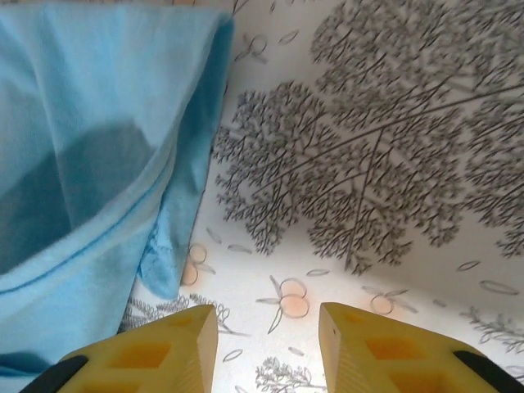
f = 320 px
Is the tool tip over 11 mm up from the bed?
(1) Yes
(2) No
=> (1)
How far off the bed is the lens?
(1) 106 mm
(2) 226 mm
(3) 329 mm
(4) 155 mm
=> (1)
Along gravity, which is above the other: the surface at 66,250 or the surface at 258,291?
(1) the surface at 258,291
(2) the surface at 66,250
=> (2)
